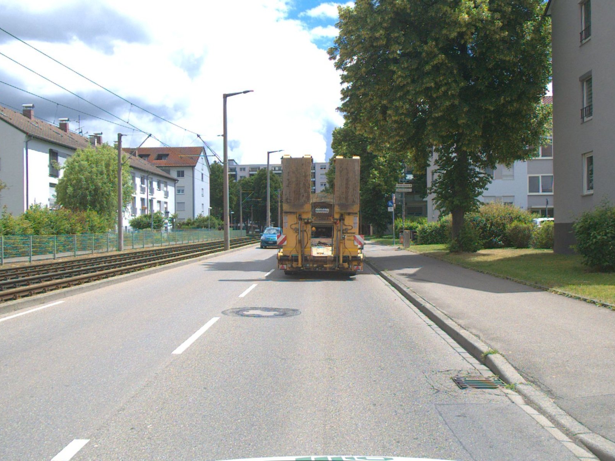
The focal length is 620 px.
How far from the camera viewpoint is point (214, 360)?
7.06 meters

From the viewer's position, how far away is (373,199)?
2833 inches

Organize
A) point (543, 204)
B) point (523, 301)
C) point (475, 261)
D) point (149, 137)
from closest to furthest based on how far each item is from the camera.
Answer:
point (523, 301) < point (475, 261) < point (149, 137) < point (543, 204)

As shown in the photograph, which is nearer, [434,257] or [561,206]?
[561,206]

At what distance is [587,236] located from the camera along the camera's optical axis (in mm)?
15565

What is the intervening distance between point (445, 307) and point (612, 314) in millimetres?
2721

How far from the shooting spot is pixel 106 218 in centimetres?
4266

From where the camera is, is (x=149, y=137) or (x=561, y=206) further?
(x=149, y=137)

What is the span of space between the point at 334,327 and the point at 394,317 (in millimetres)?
1619

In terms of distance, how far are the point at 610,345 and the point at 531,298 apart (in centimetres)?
475

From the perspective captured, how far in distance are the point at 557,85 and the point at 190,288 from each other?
56.2 ft

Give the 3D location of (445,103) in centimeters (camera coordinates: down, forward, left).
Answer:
(-457, 2328, -519)

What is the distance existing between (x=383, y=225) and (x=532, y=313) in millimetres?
61796

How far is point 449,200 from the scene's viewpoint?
27.1 metres

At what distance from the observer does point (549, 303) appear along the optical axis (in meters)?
11.2

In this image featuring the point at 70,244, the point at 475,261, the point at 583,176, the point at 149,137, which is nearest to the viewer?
the point at 583,176

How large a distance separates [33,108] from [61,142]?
23.7ft

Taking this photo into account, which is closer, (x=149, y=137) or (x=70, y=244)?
(x=70, y=244)

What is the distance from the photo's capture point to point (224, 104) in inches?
1558

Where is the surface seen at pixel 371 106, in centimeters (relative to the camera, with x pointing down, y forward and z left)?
(-558, 2938, -302)

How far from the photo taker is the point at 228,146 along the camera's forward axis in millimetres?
39661

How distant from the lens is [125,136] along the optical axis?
40.0 m

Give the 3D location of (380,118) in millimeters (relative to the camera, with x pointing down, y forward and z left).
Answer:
(-4791, 27906, -3295)
